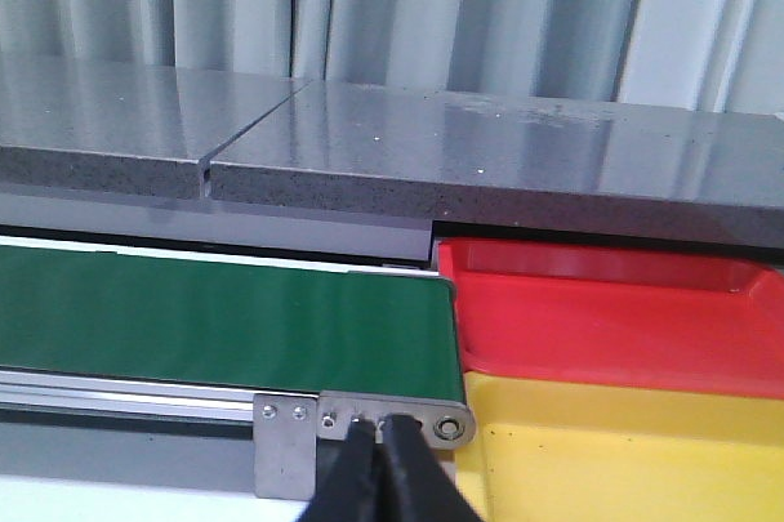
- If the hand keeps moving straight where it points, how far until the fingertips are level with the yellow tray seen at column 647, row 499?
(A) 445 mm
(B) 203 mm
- B
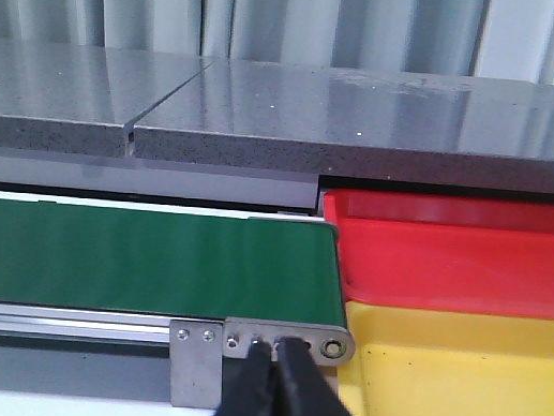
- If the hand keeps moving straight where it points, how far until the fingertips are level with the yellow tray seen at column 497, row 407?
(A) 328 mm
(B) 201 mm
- B
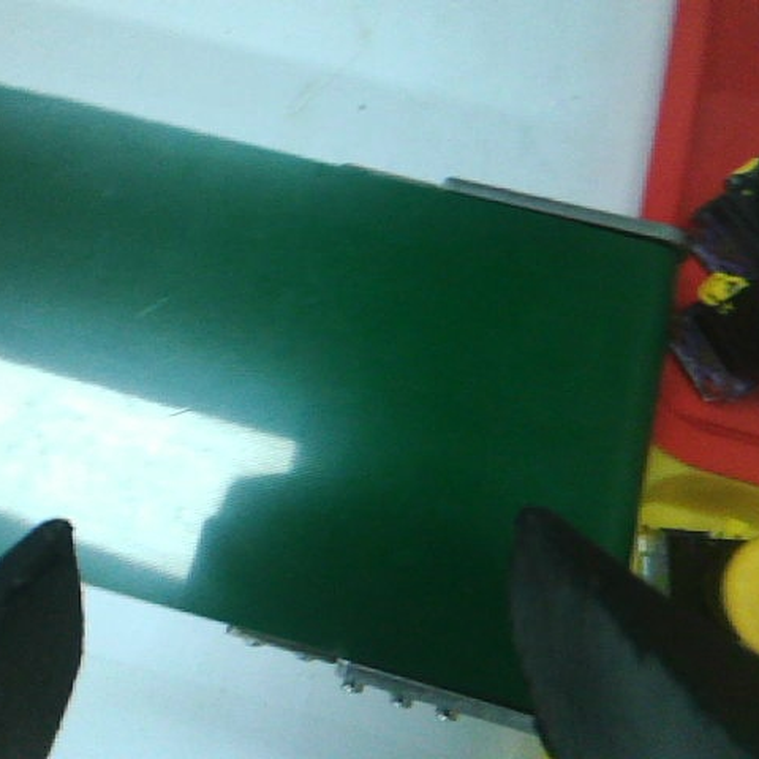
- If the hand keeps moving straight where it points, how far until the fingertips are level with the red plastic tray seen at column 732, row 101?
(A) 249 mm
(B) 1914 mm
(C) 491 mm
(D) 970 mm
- A
